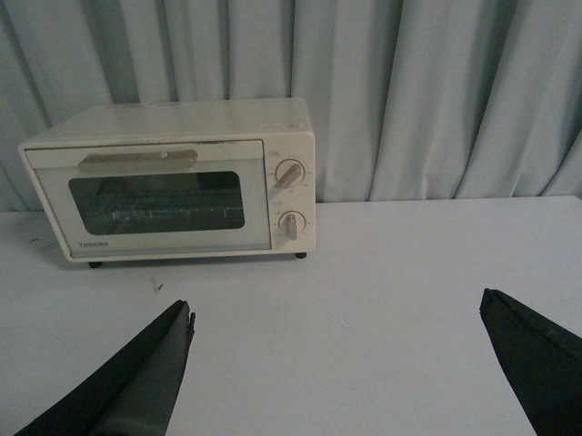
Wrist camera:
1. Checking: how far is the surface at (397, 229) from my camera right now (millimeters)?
620 mm
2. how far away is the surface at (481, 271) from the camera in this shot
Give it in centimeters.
52.0 cm
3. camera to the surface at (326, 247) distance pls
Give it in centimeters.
57.4 cm
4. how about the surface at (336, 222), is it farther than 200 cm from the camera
No
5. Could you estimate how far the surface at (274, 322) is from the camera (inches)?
17.5 in
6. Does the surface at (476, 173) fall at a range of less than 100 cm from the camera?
Yes
